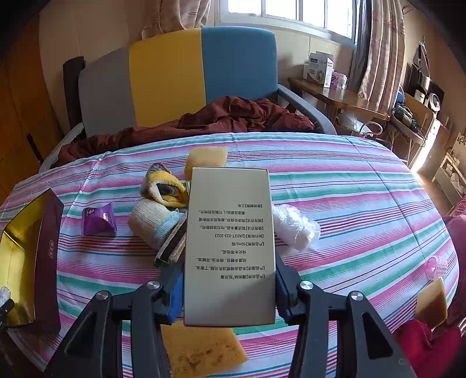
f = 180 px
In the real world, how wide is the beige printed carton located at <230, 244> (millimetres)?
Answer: 48 millimetres
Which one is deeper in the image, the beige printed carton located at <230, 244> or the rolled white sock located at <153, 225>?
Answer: the rolled white sock
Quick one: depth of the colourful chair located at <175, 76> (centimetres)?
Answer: 66 centimetres
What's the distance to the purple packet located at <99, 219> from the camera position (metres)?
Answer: 0.21 metres
